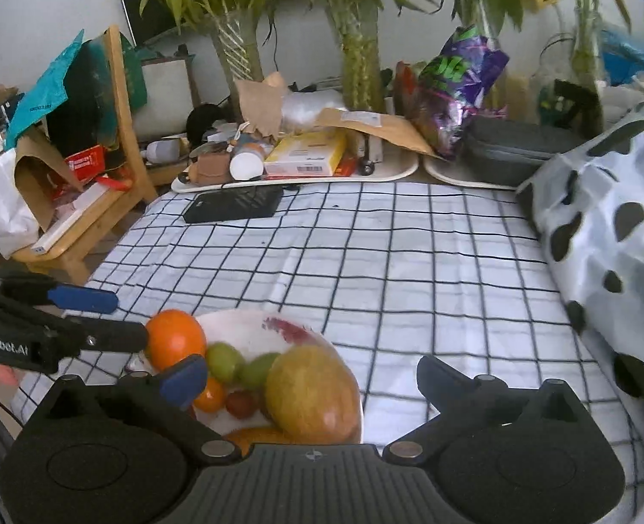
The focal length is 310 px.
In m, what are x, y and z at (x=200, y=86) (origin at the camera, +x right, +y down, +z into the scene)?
(-0.445, -0.663, 1.015)

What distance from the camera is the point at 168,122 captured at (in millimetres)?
915

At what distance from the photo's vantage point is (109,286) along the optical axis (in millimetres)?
371

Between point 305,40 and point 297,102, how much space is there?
58.5 centimetres

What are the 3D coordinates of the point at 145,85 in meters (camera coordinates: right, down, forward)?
(-0.560, -0.581, 0.810)

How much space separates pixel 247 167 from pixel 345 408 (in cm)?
41.0

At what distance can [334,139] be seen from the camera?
1.625 feet

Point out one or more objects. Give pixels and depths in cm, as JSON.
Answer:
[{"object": "orange", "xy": [175, 338], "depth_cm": 21.0}, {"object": "wooden chair", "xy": [110, 211], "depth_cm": 74.5}, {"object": "white plate", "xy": [248, 324], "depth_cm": 25.9}, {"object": "yellow-green mango", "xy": [313, 393], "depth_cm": 15.7}]

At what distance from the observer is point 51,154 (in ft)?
2.12

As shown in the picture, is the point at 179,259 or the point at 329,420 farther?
the point at 179,259

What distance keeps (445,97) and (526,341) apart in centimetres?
35.0

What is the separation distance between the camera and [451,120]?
1.345ft

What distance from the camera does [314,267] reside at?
0.34 meters

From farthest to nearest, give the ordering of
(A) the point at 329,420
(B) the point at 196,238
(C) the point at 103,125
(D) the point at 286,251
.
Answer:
(C) the point at 103,125
(B) the point at 196,238
(D) the point at 286,251
(A) the point at 329,420

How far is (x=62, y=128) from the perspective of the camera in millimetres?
747

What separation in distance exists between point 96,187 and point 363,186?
0.75m

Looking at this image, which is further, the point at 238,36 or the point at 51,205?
the point at 51,205

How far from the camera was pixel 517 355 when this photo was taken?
0.720ft
